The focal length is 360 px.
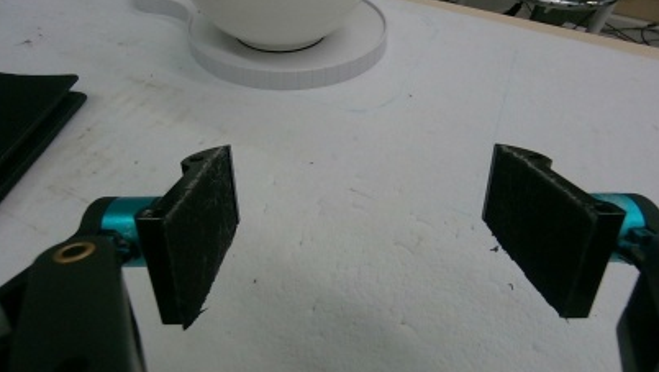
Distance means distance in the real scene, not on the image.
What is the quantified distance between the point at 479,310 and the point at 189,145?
7.12 inches

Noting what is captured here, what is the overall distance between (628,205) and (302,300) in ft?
0.383

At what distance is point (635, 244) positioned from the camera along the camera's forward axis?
77 mm

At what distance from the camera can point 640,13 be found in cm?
195.5

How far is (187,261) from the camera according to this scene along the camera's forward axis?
80mm

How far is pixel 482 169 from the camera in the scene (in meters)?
0.208

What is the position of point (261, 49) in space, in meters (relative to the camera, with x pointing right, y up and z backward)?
(-0.051, 0.103, -0.269)

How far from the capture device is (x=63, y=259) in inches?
2.61

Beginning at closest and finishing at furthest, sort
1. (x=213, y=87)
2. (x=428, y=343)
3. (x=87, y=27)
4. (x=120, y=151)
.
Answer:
(x=428, y=343) → (x=120, y=151) → (x=213, y=87) → (x=87, y=27)

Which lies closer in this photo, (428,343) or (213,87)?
(428,343)

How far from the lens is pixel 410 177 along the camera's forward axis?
7.96 inches

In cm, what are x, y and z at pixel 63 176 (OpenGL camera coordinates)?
(-14.8, 0.5, -19.7)

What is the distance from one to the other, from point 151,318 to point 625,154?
280 mm

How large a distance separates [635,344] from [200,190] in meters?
0.099

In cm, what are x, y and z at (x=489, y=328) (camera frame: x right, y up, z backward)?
(6.7, -5.9, -14.7)

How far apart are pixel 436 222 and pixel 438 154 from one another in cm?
5.2

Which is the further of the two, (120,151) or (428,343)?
(120,151)

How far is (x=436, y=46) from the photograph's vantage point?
308 mm

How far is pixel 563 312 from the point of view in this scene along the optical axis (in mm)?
81

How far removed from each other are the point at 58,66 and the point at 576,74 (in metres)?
0.406

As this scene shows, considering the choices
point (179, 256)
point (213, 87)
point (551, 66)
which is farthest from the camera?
point (551, 66)

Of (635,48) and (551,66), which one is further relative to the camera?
(635,48)

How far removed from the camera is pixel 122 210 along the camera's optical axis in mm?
84
